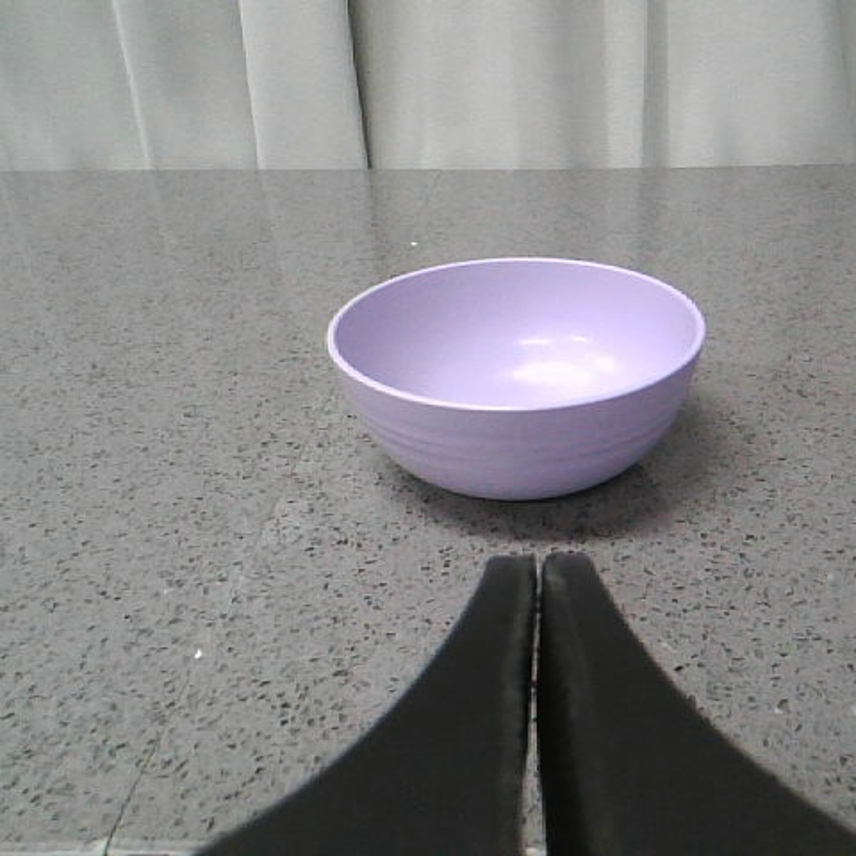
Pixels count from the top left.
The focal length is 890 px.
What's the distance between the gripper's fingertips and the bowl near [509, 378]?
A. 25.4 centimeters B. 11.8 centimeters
A. 25.4 centimeters

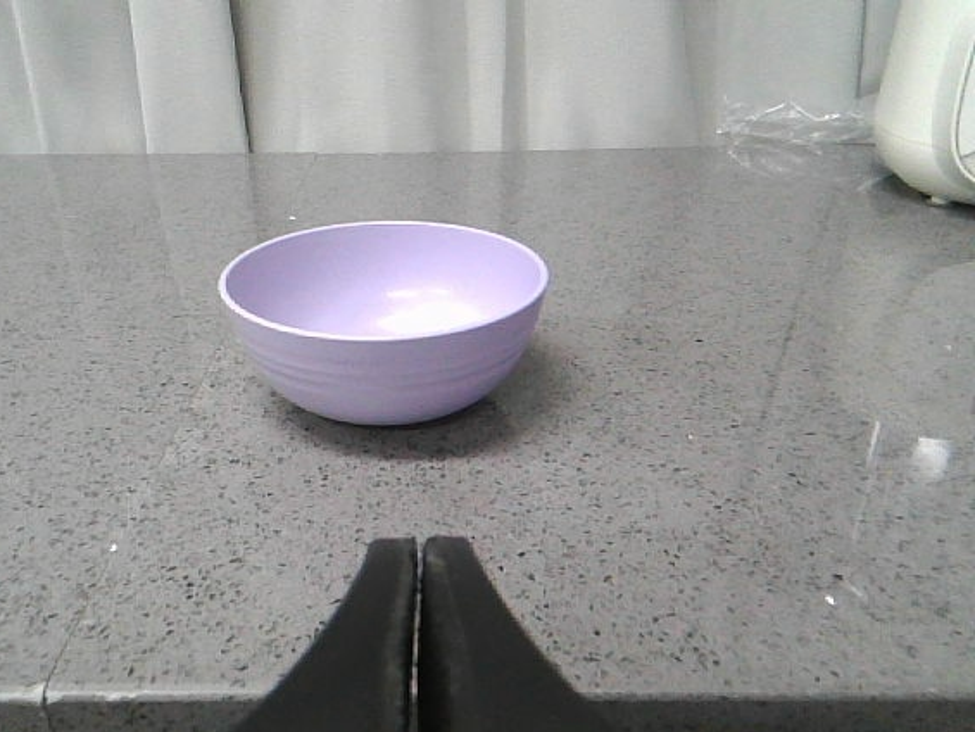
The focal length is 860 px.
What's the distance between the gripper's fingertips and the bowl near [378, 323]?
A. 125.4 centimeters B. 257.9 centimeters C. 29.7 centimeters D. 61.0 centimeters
C. 29.7 centimeters

